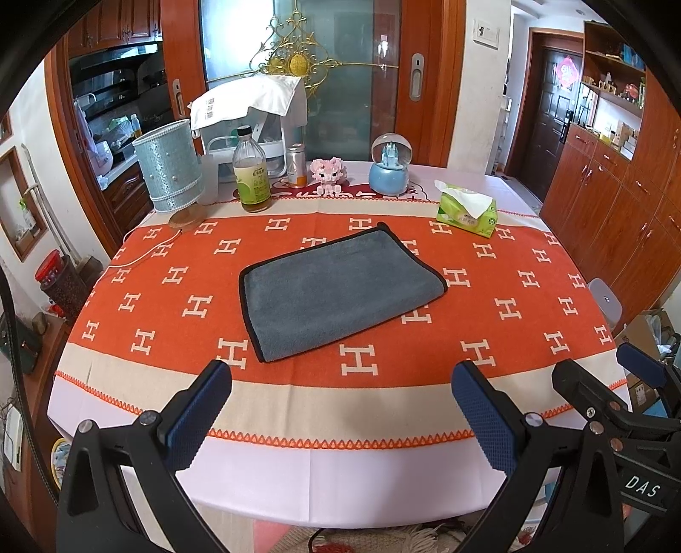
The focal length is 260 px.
(1) What's the distance from my viewpoint to the can? Tell me briefly.
Solution: From the lens, the can is about 0.601 meters away.
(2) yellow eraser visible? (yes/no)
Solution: no
(3) Point to a teal lamp, then give the depth in m.
Solution: (170,169), 0.407 meters
(4) is pixel (258,471) nearer to camera compared to pixel (165,220)
(yes/no)
Solution: yes
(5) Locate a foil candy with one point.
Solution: This photo doesn't show any foil candy.
